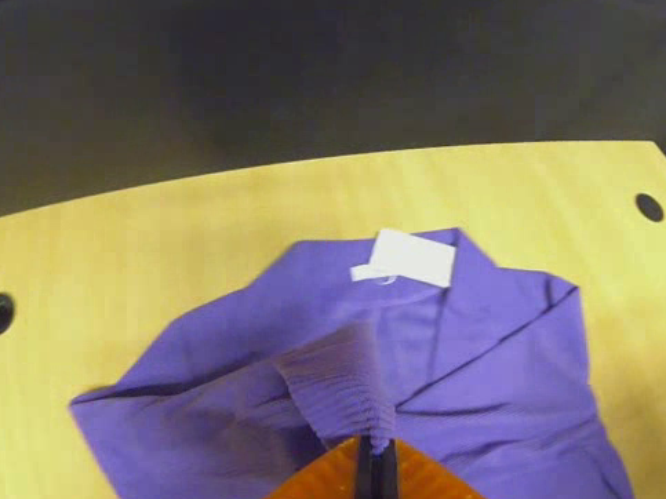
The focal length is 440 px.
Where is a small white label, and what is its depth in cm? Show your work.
Position in the image: (414, 258)
Endpoints: (371, 254), (452, 261)
Apparent span = √((452 - 371)² + (261 - 254)²) = 81 px
Physical span ≈ 8.5 cm
Distance from the camera = focal length · physical span / apparent span = 440 · 8.5 / 81 = 46.2 cm
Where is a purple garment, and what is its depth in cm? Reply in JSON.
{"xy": [218, 416], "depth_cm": 33.2}
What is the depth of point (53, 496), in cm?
28.3
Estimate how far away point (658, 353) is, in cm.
43.5
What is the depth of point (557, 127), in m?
0.550
